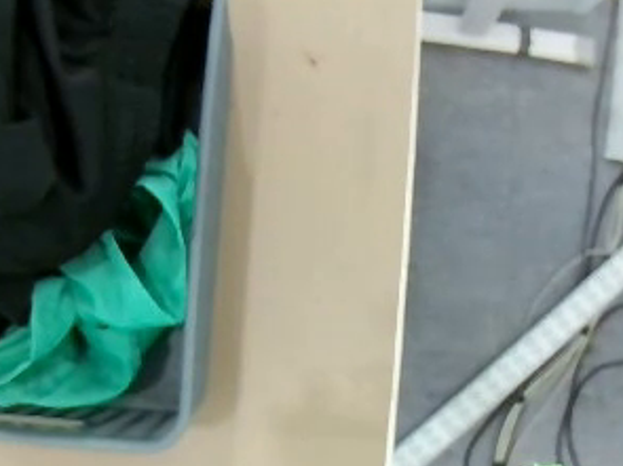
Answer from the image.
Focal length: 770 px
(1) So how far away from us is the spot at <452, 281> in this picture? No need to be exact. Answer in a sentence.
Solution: The camera is 1.4 meters from the spot at <452, 281>.
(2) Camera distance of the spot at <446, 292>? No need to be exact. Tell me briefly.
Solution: Looks like 1.4 meters.
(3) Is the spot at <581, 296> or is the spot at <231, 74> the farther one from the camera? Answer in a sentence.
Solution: The spot at <581, 296> is the farther one.
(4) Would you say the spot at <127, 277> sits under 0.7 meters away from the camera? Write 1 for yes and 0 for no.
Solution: 1
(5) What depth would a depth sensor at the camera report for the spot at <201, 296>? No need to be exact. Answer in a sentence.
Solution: It's roughly 0.4 meters from the lens.
